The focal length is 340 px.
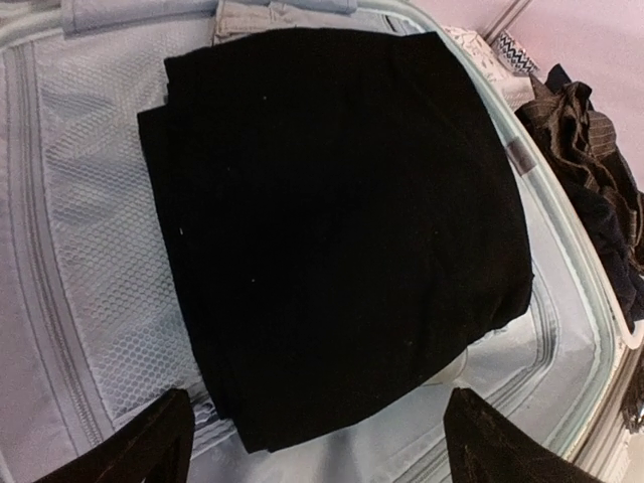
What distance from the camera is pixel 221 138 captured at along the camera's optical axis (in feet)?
0.602

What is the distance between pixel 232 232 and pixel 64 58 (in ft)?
0.578

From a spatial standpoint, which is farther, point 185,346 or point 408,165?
point 408,165

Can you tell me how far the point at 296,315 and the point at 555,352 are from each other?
221mm

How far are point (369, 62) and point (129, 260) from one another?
0.207m

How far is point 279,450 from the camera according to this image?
0.152 metres

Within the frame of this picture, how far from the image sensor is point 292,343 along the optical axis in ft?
0.527

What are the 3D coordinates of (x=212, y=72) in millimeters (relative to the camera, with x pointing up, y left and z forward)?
(99, 64, 185)

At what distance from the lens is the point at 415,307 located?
0.183 metres

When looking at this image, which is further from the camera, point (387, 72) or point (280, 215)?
point (387, 72)

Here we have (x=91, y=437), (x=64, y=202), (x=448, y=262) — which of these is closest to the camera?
(x=91, y=437)

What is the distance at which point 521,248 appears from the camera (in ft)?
0.745

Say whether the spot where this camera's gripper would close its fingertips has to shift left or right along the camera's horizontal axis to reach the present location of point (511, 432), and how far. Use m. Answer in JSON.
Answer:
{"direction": "right", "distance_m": 0.045}

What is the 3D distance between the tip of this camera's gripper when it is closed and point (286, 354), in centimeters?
6.7

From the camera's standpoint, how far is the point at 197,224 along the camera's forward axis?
0.565 feet

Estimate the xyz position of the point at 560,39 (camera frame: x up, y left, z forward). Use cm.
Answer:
(42.3, -51.9, 52.4)

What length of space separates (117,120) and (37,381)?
0.157 metres

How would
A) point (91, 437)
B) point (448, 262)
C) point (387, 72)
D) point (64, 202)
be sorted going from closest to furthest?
point (91, 437) < point (64, 202) < point (448, 262) < point (387, 72)

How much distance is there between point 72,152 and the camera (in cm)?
16.2

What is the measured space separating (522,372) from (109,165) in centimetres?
31.7

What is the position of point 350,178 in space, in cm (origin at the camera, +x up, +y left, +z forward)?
(3.4, -1.8, 19.5)

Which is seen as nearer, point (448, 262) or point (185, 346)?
point (185, 346)

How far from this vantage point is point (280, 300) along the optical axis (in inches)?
6.55

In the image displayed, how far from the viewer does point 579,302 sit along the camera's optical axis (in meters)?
0.237

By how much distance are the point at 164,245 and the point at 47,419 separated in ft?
0.366

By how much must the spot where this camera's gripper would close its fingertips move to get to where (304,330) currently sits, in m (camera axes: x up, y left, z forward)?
(0.006, 0.008, 0.070)

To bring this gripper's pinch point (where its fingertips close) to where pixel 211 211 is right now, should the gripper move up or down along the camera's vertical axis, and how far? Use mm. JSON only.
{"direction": "up", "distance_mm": 65}
